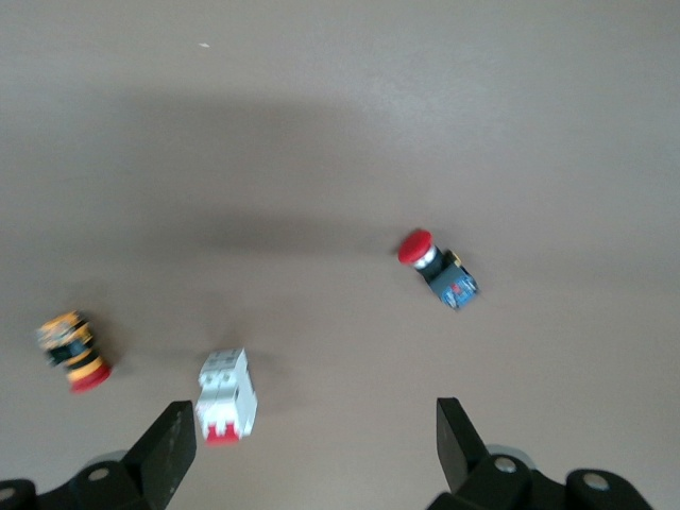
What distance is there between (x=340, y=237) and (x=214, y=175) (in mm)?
129

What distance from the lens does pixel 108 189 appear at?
1.229ft

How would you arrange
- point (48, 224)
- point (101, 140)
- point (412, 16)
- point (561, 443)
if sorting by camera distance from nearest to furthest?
point (412, 16)
point (101, 140)
point (48, 224)
point (561, 443)

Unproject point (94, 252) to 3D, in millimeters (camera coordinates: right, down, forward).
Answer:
(-240, -4, 395)

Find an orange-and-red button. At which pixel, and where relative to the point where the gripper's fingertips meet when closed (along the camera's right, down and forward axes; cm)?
(72,351), offset (-25.3, 3.3, 23.6)

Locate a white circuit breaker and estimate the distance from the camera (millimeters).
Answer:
[225, 395], 386 millimeters

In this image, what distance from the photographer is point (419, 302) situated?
417mm

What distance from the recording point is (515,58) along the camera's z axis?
13.38 inches

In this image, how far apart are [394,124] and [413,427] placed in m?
0.334

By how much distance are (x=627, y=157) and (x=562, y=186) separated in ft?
0.199

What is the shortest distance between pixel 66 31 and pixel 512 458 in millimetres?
421

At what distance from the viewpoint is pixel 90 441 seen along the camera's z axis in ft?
1.556

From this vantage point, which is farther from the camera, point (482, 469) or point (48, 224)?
point (48, 224)

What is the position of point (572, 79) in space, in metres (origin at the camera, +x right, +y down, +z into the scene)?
(0.195, -0.151, 0.345)

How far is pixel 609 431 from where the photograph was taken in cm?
47.6

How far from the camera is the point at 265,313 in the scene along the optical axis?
0.420 m

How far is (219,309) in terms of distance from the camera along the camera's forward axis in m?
0.418

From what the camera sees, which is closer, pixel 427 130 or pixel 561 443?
pixel 427 130

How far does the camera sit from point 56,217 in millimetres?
383

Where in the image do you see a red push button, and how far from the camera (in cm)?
(438, 270), 37.8 cm
